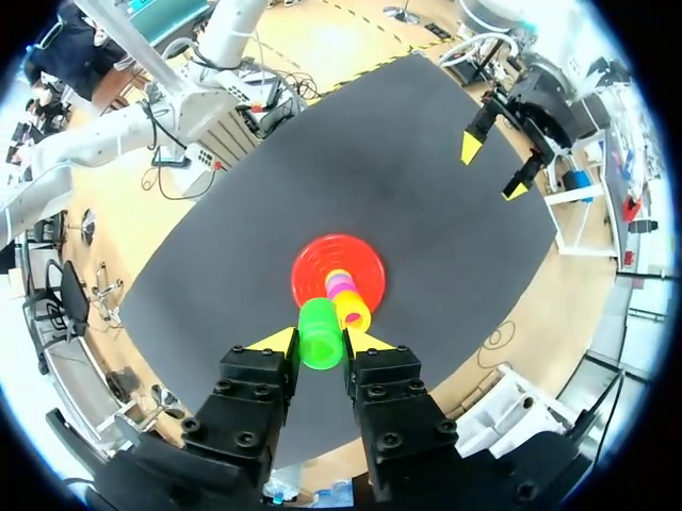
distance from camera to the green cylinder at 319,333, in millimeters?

110

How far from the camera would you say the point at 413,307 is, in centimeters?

41.7

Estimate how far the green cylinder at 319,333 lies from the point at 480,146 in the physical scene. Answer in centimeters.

26.7

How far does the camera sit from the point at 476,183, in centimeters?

40.6

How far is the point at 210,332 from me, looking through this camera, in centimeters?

43.0

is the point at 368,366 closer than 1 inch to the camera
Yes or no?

no

